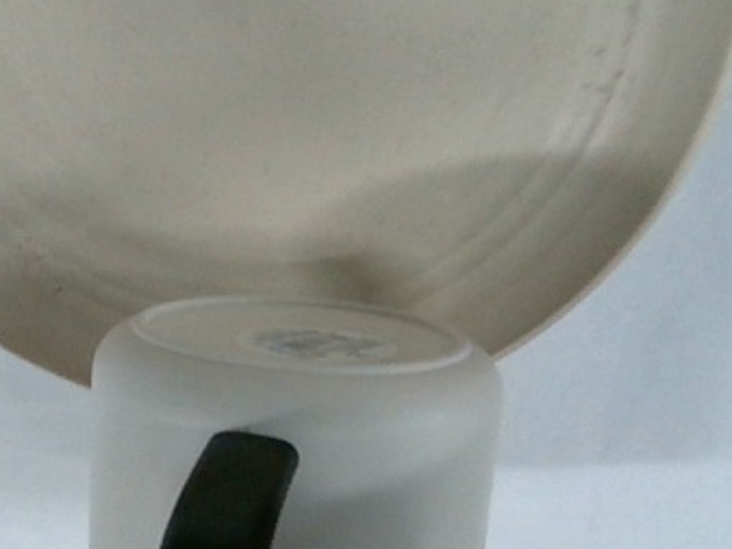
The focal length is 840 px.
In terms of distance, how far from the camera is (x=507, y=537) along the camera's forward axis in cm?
30.6

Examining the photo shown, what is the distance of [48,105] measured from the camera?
226 mm

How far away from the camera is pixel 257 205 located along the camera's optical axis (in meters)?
0.238

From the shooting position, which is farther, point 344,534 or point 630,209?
point 630,209

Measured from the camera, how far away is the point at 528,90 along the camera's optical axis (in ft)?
0.708

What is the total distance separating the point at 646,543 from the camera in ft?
0.991

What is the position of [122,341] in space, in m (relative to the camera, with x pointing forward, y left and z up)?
(0.163, 0.049, -0.013)

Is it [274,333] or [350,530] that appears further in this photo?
[274,333]

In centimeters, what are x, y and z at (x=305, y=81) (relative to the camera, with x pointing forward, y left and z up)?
(21.9, 1.6, 4.9)

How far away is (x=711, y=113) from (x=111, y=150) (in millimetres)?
150

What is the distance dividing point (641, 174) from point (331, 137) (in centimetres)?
7.7

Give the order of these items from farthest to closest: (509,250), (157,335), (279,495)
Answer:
(509,250) → (157,335) → (279,495)

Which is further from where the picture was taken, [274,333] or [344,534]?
[274,333]

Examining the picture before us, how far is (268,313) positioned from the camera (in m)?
0.201

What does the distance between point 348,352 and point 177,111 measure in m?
0.092

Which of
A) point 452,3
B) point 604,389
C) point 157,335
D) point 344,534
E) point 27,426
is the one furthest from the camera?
point 27,426

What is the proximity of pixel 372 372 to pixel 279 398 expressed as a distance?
0.022 m

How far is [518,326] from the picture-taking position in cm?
22.9

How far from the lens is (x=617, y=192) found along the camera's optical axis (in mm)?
218

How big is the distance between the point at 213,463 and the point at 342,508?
28 millimetres

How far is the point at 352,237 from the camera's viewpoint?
0.240 metres

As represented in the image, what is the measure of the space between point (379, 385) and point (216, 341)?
36mm

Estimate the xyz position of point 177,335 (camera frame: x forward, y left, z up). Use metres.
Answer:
(0.171, 0.039, -0.013)
